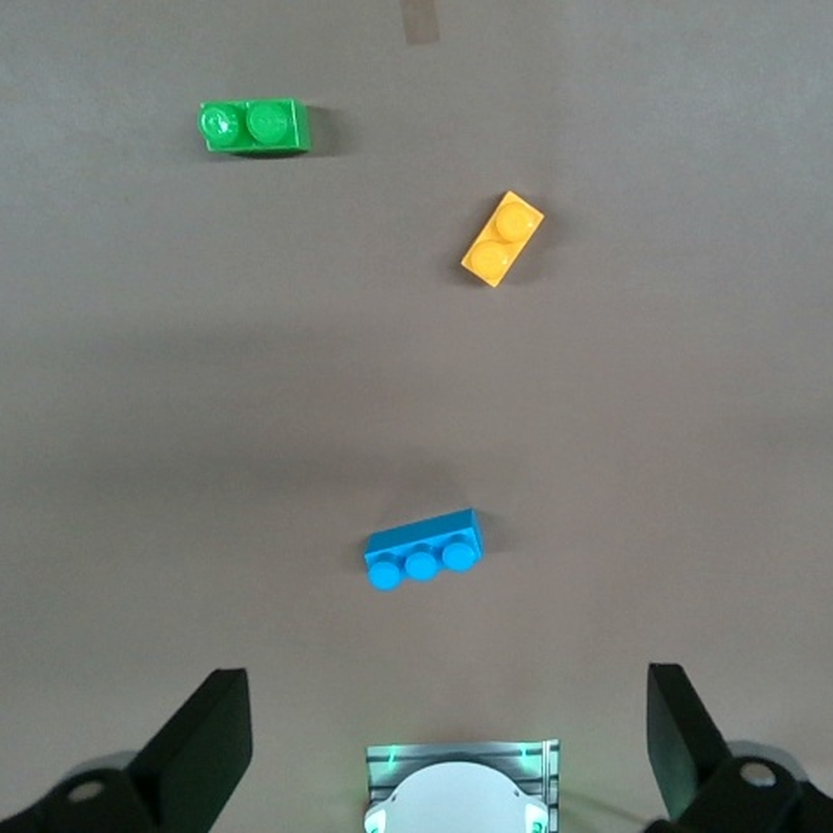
Input: How big is the yellow block along its longest side?
Options: 3.1 cm | 6.0 cm
Output: 6.0 cm
Input: Can you estimate how wide the yellow block actually is?
Options: 5.2 cm | 3.0 cm | 9.0 cm | 15.7 cm
Output: 3.0 cm
